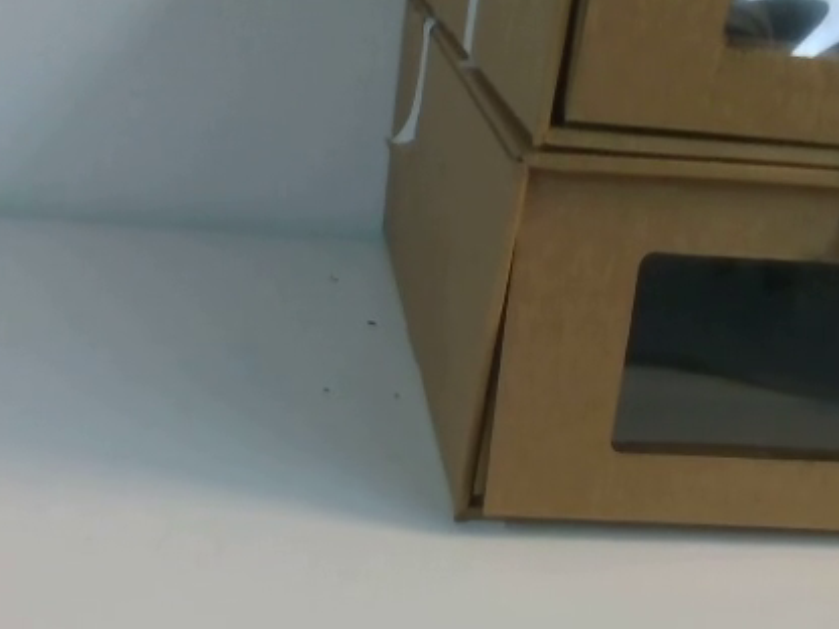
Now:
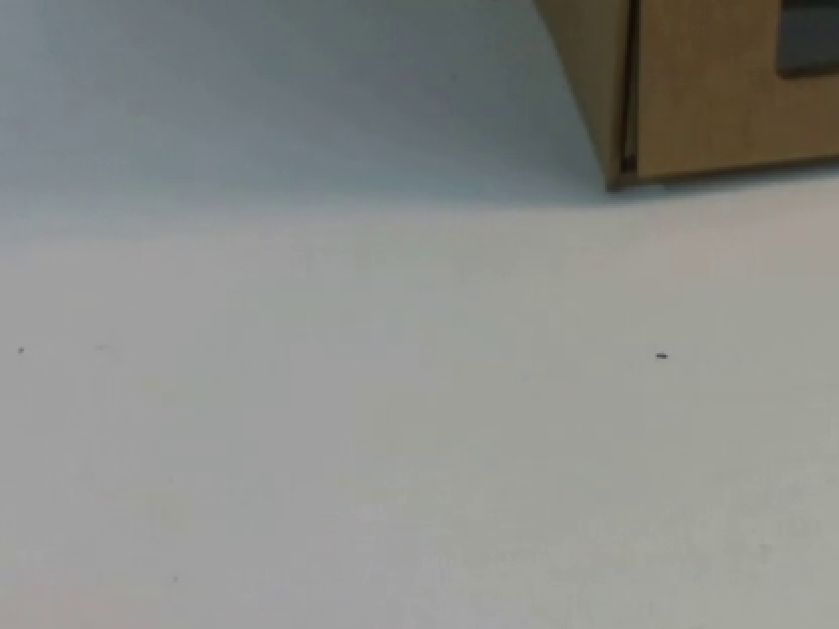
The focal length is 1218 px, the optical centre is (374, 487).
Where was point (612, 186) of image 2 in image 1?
[459, 517]
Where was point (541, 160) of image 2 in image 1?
[398, 482]
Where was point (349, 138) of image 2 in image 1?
[225, 433]
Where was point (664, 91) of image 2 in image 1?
[513, 445]
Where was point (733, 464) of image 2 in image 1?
out of view
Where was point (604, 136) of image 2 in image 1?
[456, 472]
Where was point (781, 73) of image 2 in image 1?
[615, 446]
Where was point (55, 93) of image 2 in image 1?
out of view
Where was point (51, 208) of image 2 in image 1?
out of view
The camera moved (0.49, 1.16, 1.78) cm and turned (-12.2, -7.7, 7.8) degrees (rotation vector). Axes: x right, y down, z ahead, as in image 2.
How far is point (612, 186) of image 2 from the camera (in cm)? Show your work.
Match in image 1: (459, 517)
Lens distortion: small
With the camera's turn undone = (459, 517) rotated by (12.2, 7.7, -7.8) degrees = (615, 229)
Shift in y = 229 - 186 = 43 px
Pixels from centre = 229 - 487 = -258 px
Depth = (focal length * move down - pixels from centre * move ahead) / shift = (1218 * 1.16 - (-258) * 1.78) / 43 = (1412.88 - (-459.24)) / 43 = 1872.12 / 43 = 43.5 cm
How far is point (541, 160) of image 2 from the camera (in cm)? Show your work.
Match in image 1: (398, 482)
Lens distortion: small
With the camera's turn undone = (398, 482) rotated by (12.2, 7.7, -7.8) degrees = (547, 202)
Shift in y = 202 - 160 = 42 px
Pixels from centre = 202 - 487 = -285 px
Depth = (focal length * move down - pixels from centre * move ahead) / shift = (1218 * 1.16 - (-285) * 1.78) / 42 = (1412.88 - (-507.3)) / 42 = 1920.18 / 42 = 45.7 cm
